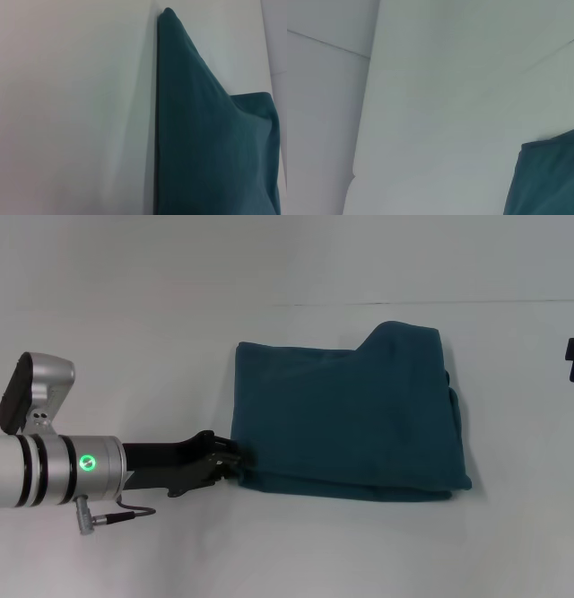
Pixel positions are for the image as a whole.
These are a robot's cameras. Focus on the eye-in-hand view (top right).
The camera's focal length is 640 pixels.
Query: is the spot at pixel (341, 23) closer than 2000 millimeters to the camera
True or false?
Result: true
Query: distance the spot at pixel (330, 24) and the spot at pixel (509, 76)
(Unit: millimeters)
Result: I'd say 529 millimeters.
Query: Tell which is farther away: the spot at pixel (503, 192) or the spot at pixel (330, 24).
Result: The farther one is the spot at pixel (330, 24).
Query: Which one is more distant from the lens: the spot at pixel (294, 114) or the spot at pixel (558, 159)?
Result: Looks like the spot at pixel (294, 114).
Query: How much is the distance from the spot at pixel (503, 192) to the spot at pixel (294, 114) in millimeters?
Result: Close to 519 millimeters.
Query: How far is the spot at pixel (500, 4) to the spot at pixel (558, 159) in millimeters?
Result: 247 millimeters
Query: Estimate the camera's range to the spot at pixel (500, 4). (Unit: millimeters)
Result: 715 millimeters.
